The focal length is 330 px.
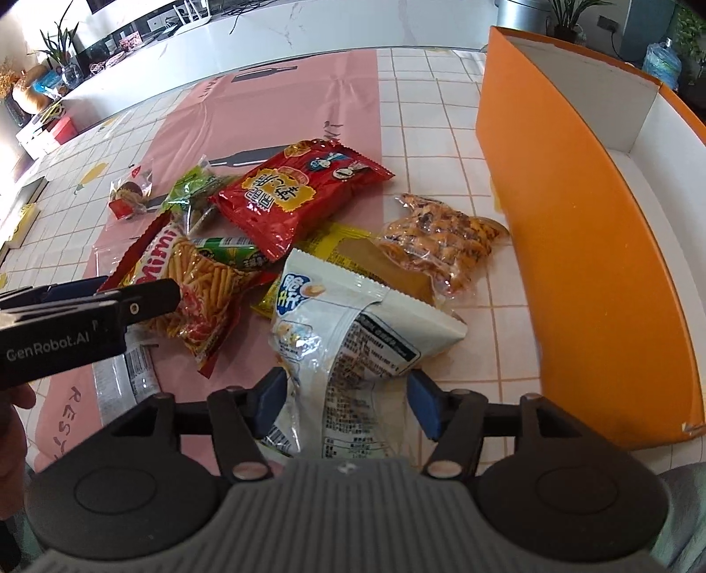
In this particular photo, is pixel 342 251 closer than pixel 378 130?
Yes

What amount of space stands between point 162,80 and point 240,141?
64.97 inches

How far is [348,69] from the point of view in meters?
0.362

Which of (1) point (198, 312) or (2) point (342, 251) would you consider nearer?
(1) point (198, 312)

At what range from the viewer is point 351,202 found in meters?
0.248

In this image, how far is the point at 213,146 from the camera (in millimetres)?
313

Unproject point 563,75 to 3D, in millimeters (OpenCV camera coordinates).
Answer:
(194, -201, 200)

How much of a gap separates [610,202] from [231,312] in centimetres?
20.9

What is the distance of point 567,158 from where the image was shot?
0.129 m

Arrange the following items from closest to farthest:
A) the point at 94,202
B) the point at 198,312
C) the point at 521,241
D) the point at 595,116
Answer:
the point at 198,312, the point at 521,241, the point at 595,116, the point at 94,202

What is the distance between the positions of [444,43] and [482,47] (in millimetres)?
202

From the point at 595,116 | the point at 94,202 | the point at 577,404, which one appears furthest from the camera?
the point at 94,202

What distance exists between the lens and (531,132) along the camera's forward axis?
0.162m

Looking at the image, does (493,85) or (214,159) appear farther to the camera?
(214,159)

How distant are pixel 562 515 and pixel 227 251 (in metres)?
0.223

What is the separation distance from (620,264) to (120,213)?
385mm

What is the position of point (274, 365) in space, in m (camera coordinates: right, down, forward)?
(-0.045, 0.041, 0.195)

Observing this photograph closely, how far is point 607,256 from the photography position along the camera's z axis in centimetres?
10.8

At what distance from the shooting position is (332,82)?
347 millimetres

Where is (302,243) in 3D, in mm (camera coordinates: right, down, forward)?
(-31, -37, 220)

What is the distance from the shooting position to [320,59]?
0.390 metres

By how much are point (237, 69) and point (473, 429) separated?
1.826m

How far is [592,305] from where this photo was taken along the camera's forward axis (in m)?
0.122
